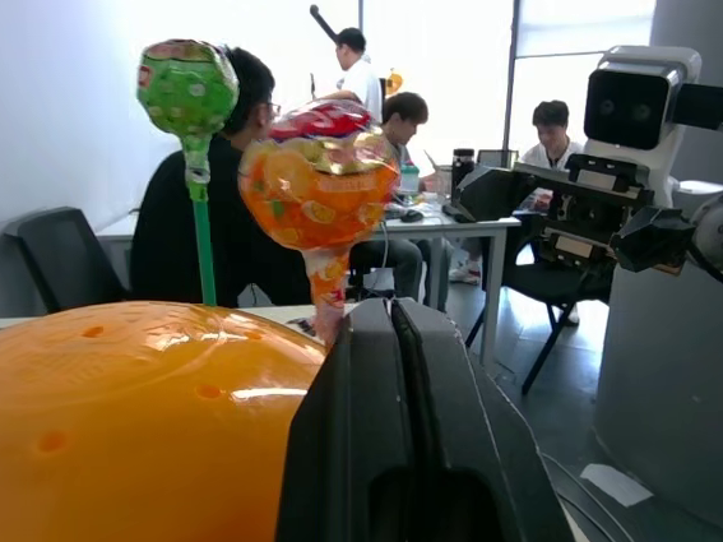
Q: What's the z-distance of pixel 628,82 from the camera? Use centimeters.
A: approximately 24.7 cm
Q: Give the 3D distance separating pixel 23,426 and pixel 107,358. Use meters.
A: approximately 0.019 m
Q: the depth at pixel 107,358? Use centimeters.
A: approximately 10.1 cm
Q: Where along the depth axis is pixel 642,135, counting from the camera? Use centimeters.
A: approximately 25.6 cm
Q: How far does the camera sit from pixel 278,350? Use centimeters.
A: approximately 12.5 cm
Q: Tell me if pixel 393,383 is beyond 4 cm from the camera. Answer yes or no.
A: yes
